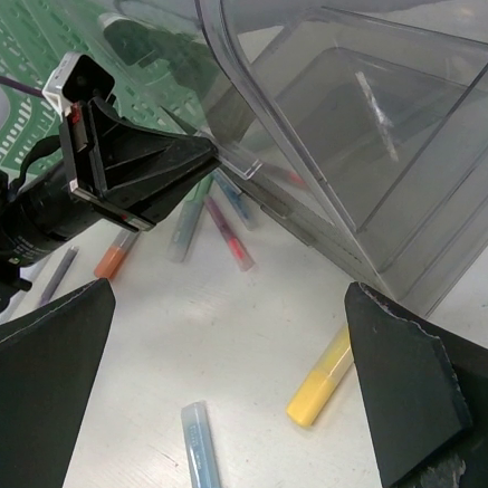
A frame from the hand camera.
Treating the image as a 2D array with row 0 at the bottom, is the orange highlighter at <116, 254> in a lower-numbered row than the yellow highlighter at <329, 370>? -> no
To crop this photo so the orange highlighter at <116, 254> stays in but the yellow highlighter at <329, 370> is cut off, which side should I trim from, left or right? -> right
Which sits closer to the frame's right border: the orange highlighter at <116, 254> or the yellow highlighter at <329, 370>? -> the yellow highlighter
